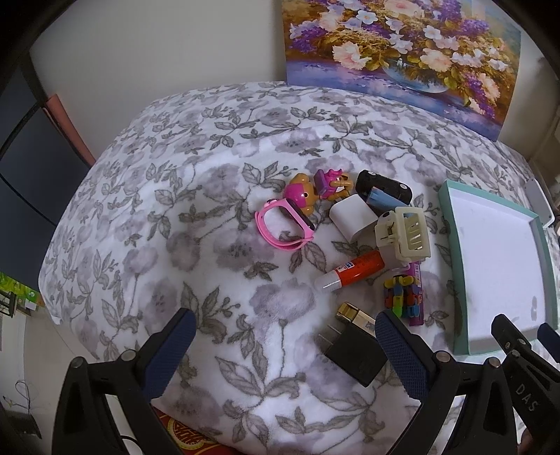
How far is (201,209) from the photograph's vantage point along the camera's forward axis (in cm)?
27.9

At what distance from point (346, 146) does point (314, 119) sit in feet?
0.32

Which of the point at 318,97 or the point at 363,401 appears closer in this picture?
the point at 363,401

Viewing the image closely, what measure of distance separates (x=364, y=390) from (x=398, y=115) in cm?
48.1

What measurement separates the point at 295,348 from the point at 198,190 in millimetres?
250

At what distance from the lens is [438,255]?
220mm

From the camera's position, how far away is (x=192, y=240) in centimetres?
25.9

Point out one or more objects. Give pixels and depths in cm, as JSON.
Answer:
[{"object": "black plug adapter", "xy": [354, 356], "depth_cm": 16.4}, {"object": "white charger block", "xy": [351, 217], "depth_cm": 22.4}, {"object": "red glue stick", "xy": [354, 271], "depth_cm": 20.3}, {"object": "pink watch", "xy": [280, 228], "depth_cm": 25.5}, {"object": "cream hair clip", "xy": [406, 232], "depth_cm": 18.1}]

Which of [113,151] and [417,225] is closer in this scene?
[417,225]

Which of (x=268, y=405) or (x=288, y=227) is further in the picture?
(x=288, y=227)

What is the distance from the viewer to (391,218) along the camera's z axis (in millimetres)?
187

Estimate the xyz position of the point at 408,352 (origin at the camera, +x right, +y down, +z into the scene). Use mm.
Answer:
(51, 43, 69)

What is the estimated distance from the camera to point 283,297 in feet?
0.72

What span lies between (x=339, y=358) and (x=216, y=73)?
2.375 feet

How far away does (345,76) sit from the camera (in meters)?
0.37

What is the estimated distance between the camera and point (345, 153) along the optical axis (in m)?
0.30

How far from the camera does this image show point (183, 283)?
0.773 feet

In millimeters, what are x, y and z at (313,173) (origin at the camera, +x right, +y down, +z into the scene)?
(41, -103, 289)
